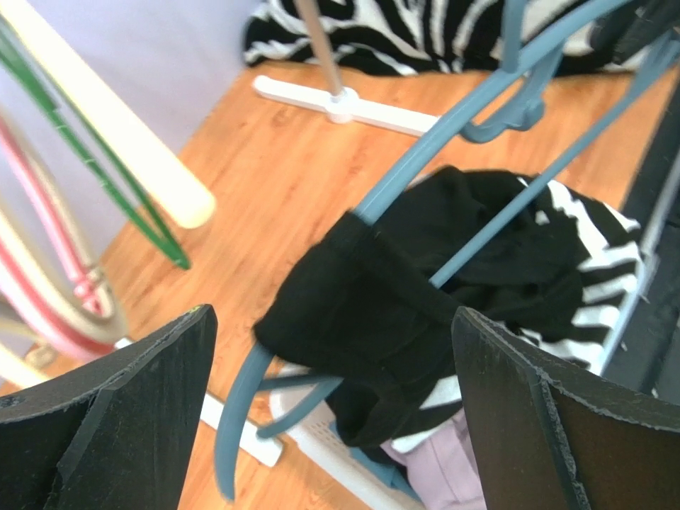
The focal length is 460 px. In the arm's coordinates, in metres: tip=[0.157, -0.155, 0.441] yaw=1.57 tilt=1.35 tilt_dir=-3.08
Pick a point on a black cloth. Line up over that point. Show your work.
Black cloth: pixel (356, 321)
Where the gripper would land: (428, 426)
Gap right in the image ≈ -0.004 m
Gap up in the image ≈ 0.015 m
Image right, in the arm's axes = (cos(yaw), sin(yaw)) = (cos(1.57), sin(1.57)) = (0.001, 1.000)
Image up, in the arm's axes = (-sin(yaw), cos(yaw)) = (-1.000, 0.001)
Move = gap right × image right + gap up × image up = -0.004 × (0.001, 1.000) + 0.015 × (-1.000, 0.001) = (-0.015, -0.004) m
Goal = tip + move = (0.157, -0.155) + (-0.015, -0.004) = (0.142, -0.159) m
Length of the move = √((-0.015)² + (-0.004)²) = 0.016 m
Already lined up (within 0.02 m)? 0.016 < 0.02, so yes
